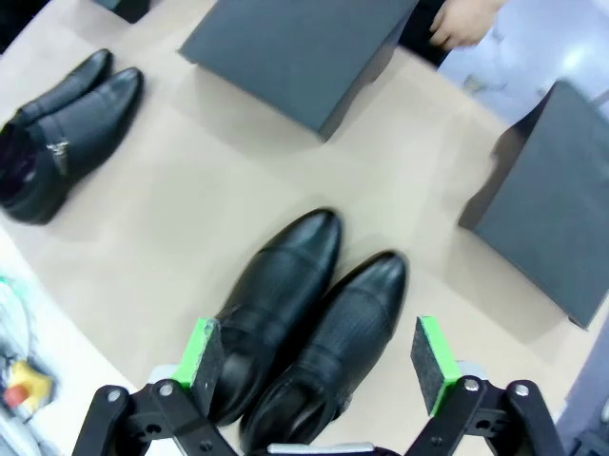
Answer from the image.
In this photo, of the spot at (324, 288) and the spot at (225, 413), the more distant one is the spot at (324, 288).
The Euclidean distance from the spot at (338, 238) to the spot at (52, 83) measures 55 cm.
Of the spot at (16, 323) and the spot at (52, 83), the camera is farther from the spot at (16, 323).
